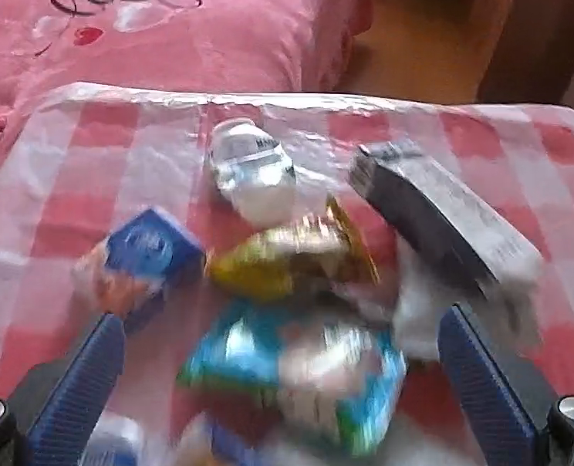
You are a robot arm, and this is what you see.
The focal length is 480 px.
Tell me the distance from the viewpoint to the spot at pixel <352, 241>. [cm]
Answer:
~27.7 centimetres.
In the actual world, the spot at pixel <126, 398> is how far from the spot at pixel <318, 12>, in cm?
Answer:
~80.3 centimetres.
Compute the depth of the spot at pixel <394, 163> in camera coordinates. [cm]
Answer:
~29.9 centimetres.
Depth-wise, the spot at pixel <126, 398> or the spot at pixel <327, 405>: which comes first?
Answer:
The spot at pixel <327, 405>.
